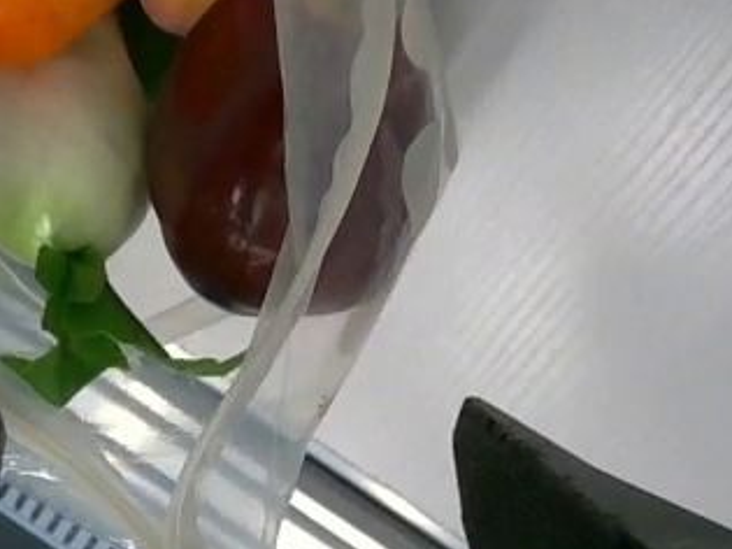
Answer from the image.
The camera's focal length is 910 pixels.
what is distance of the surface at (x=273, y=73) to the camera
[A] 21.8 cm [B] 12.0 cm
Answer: A
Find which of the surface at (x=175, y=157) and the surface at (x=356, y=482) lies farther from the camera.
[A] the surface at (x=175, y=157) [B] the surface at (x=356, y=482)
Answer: B
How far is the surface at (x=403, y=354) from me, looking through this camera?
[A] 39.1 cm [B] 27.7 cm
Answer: A
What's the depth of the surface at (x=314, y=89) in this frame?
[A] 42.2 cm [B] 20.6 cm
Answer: B
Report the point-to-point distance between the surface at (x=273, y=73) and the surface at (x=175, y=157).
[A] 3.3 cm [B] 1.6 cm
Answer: A
